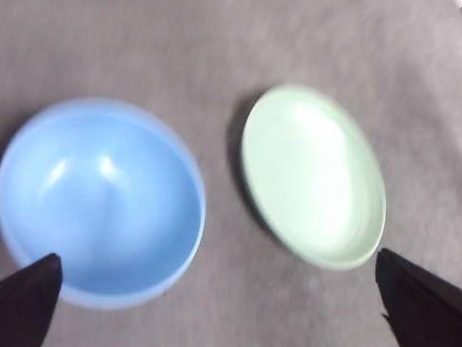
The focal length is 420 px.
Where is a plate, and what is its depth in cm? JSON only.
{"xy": [312, 176], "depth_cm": 46.6}
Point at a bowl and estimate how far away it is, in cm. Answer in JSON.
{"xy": [99, 203], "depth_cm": 32.8}
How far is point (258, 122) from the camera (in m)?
0.431
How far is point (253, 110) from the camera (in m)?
0.422
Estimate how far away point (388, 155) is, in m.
0.579
